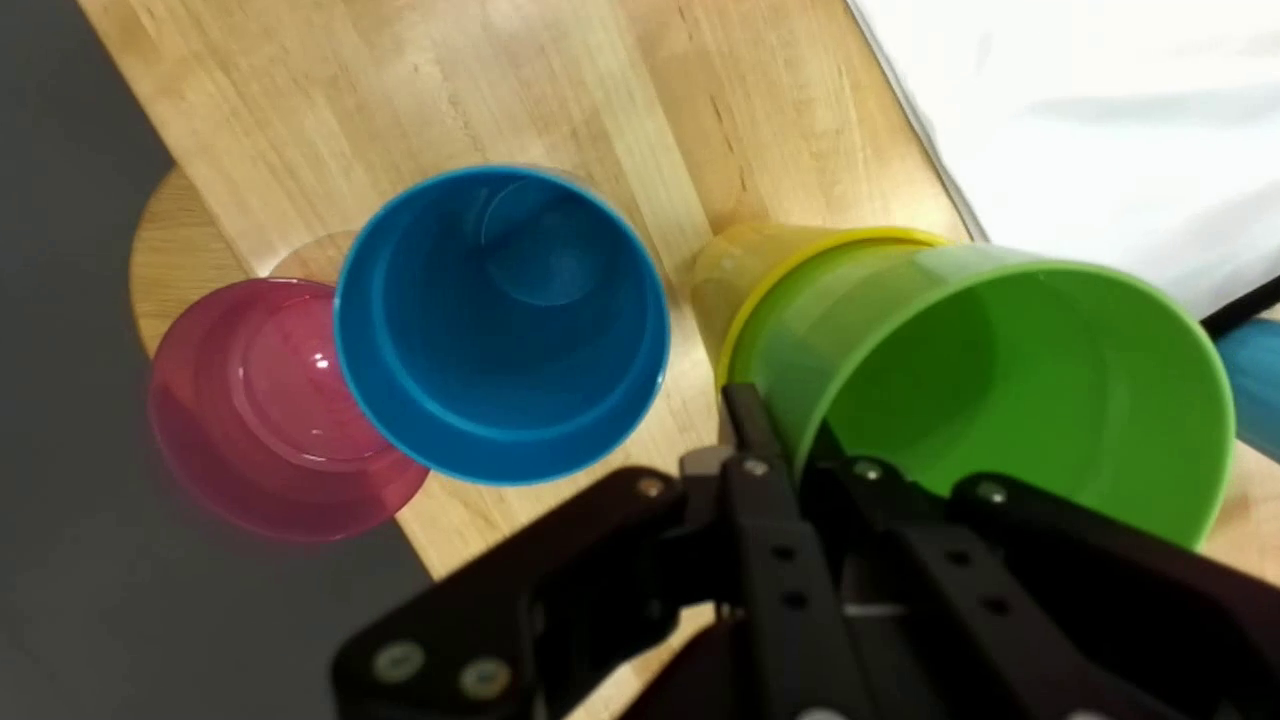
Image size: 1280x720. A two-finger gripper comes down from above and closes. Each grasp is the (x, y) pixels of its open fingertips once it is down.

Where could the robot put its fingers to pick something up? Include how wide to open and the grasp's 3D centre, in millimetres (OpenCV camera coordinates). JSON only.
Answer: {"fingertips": [[530, 215], [559, 122]], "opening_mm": 27, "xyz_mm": [-28, -55, 211]}

